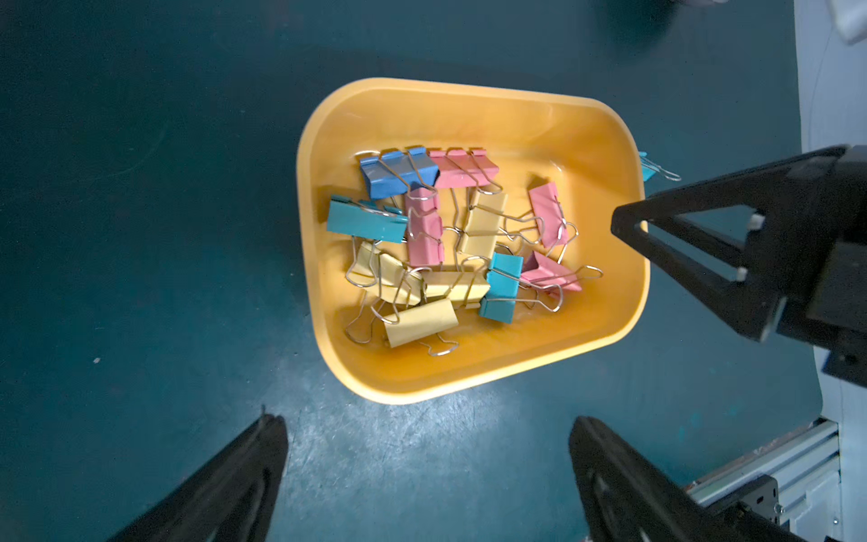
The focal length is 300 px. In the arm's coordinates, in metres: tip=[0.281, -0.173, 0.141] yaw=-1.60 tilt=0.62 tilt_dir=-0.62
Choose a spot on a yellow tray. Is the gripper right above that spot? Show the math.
Yellow tray: at (549, 136)
Where the gripper would land: (369, 354)
Error right in the image ≈ 0.140 m
Error up in the image ≈ 0.148 m
Image right, in the arm's axes = (cos(yaw), sin(yaw)) = (cos(-1.60), sin(-1.60)) = (-0.029, -1.000)
Image up, in the arm's axes = (-sin(yaw), cos(yaw)) = (1.000, -0.029)
Move = error right × image right + error up × image up = 0.140 × (-0.029, -1.000) + 0.148 × (1.000, -0.029) = (0.144, -0.144) m
New position = tip + move = (0.281, -0.173) + (0.144, -0.144) = (0.425, -0.317) m
Distance to move = √(0.144² + (-0.144)²) = 0.204 m
Lined up (within 0.02 m)? 0.204 ≥ 0.02, so no
